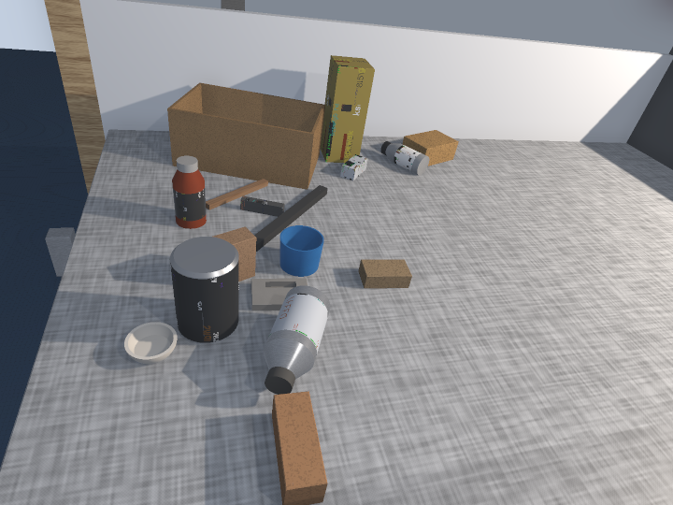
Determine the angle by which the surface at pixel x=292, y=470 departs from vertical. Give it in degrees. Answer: 90
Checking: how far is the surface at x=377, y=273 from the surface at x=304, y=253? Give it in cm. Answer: 11.0
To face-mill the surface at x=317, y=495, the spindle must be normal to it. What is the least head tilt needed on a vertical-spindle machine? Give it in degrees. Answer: 90
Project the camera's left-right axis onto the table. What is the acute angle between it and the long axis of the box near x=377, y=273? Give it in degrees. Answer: 10
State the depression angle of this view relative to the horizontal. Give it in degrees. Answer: 37
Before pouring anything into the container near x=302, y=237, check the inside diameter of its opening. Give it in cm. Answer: 6.0
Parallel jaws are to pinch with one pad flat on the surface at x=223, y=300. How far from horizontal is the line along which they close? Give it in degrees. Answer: 0
